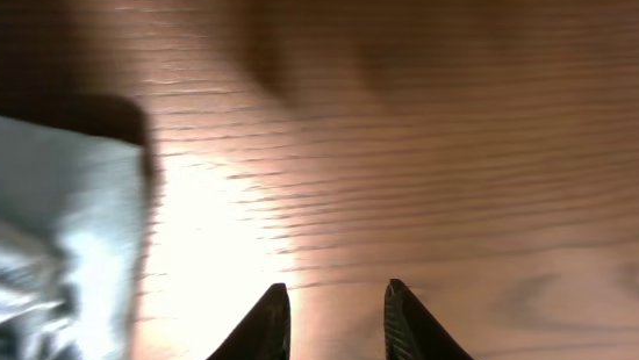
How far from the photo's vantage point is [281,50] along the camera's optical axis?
134 mm

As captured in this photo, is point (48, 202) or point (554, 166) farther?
point (554, 166)

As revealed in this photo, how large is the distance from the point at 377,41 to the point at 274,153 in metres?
0.058

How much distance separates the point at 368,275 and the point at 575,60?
13.2cm

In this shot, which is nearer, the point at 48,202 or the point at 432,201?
the point at 48,202

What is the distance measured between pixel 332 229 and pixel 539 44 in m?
0.116

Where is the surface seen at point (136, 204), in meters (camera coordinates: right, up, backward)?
(-0.070, -0.010, -0.147)

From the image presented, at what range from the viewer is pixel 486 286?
0.196 metres

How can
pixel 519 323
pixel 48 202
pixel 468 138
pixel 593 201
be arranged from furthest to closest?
pixel 519 323
pixel 593 201
pixel 468 138
pixel 48 202

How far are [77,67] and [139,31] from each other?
24mm

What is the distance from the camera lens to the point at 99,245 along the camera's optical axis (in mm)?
151

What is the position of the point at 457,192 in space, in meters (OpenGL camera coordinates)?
(0.063, -0.006, -0.170)

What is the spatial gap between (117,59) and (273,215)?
0.261 ft

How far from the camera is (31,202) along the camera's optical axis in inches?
5.50

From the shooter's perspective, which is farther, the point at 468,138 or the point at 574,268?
the point at 574,268

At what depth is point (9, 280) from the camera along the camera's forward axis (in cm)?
15.0

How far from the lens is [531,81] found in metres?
0.155

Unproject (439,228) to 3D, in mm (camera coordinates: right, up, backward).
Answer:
(57, -23, -176)

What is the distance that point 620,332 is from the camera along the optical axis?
23.4 centimetres

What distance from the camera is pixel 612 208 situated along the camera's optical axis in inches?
7.54

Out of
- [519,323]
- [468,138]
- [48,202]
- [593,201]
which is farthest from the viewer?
[519,323]

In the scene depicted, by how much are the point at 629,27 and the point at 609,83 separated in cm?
2.4

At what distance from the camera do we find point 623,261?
0.685 feet
